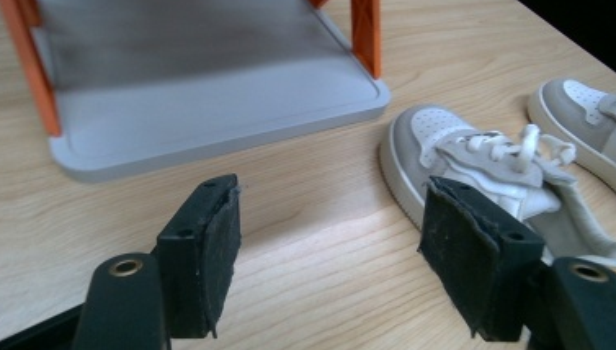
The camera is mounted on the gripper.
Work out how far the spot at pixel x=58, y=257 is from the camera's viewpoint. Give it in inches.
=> Depth: 6.8 in.
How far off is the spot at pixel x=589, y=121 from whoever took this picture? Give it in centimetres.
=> Somewhere near 29.9 cm.
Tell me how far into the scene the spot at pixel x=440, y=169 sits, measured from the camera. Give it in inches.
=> That's 8.4 in.
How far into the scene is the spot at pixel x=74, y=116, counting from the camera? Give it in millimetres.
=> About 215 mm from the camera.
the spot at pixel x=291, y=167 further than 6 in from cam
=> yes
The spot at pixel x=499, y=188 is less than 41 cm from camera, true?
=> yes
